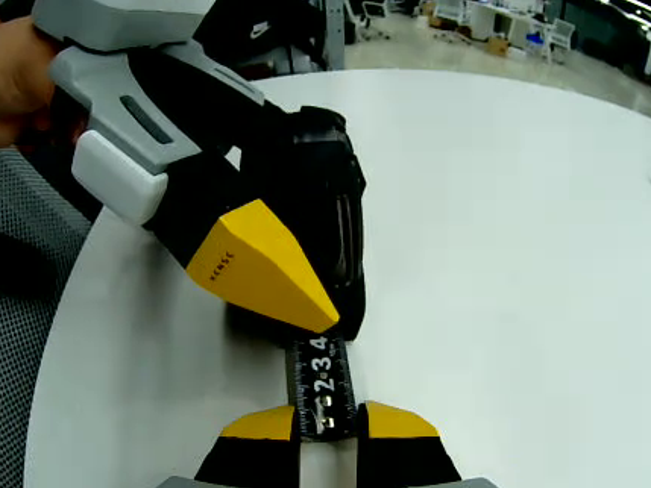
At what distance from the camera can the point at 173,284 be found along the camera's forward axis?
0.574 ft

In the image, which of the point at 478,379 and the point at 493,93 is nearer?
the point at 478,379

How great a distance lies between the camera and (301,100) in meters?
0.347

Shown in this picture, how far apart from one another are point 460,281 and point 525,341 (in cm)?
4.9

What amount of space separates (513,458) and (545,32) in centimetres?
499.4

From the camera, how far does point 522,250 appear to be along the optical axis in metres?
0.170

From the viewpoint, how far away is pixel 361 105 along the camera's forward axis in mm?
312

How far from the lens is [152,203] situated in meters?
0.086

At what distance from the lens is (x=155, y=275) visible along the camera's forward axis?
7.11 inches

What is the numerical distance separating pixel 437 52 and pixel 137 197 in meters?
3.623

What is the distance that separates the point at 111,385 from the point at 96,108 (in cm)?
13.7

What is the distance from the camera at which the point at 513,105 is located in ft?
1.039

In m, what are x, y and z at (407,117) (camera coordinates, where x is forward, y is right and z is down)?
(0.286, 0.078, -0.122)

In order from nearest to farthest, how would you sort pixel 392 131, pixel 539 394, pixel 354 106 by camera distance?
1. pixel 539 394
2. pixel 392 131
3. pixel 354 106

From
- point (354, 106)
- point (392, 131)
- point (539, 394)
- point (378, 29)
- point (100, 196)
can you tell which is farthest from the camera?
point (378, 29)

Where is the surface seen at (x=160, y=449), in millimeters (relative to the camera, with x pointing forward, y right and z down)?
(111, -76, 94)

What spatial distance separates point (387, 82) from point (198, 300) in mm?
340

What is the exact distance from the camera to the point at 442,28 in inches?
138.97

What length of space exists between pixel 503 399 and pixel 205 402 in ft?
0.446

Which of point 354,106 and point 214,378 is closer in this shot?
point 214,378

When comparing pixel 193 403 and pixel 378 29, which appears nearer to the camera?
pixel 193 403

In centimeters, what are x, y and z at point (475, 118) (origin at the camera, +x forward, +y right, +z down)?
(28.5, 15.3, -12.8)

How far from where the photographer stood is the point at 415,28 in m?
3.541
